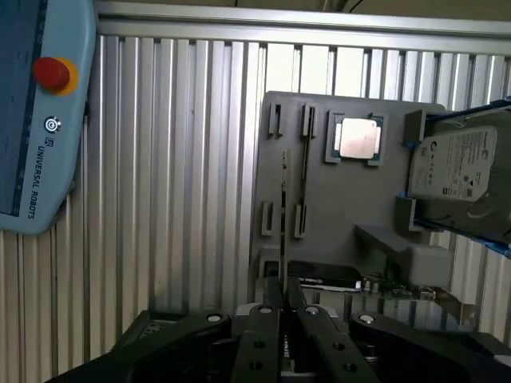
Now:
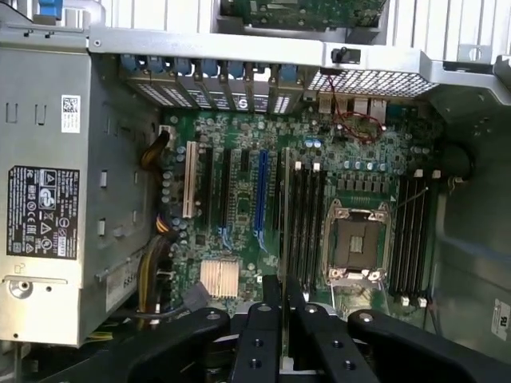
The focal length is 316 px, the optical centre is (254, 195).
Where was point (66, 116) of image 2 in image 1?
out of view
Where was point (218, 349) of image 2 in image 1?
on the gripper
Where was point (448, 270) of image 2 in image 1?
out of view
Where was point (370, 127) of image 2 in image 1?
hidden
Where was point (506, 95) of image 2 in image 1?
out of view
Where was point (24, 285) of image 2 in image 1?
out of view
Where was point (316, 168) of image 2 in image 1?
out of view
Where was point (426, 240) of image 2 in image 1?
out of view
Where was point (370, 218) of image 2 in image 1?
out of view
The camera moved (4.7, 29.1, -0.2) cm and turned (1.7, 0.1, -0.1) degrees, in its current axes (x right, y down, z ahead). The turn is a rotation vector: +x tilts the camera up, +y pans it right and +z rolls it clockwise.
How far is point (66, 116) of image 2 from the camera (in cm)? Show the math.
Match in image 1: out of view, so can't triangulate
Depth by eye ≈ 21.6 cm
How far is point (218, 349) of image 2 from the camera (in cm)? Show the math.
Match in image 1: it moves with the camera, so can't triangulate
Depth by eye ≈ 9.9 cm
